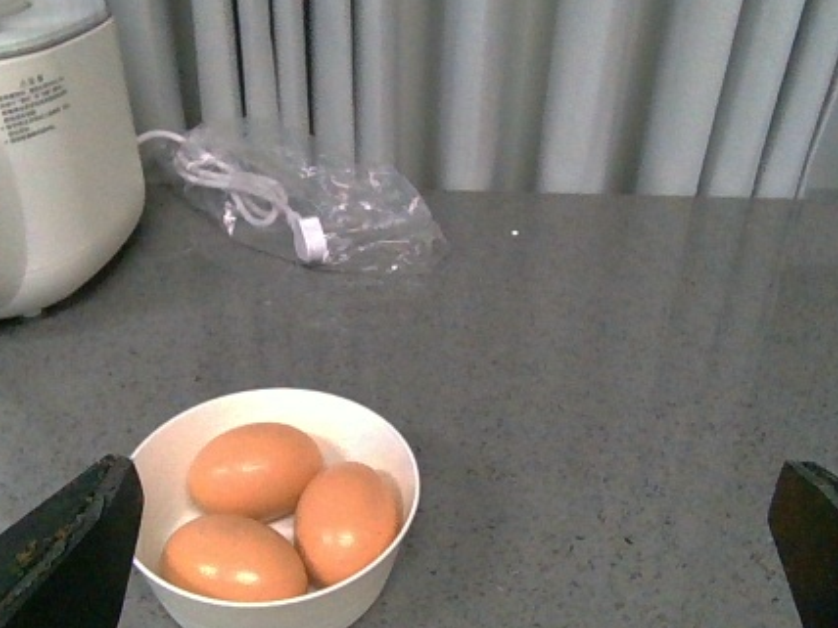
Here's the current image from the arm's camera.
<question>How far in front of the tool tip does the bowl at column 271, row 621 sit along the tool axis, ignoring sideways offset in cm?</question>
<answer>10.0 cm</answer>
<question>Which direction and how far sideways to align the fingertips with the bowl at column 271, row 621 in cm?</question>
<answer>left: 4.5 cm</answer>
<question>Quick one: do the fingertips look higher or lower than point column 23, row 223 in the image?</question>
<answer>lower</answer>
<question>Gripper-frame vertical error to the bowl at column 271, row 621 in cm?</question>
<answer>down: 15.6 cm</answer>
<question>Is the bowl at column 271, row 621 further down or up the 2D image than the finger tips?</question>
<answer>down</answer>
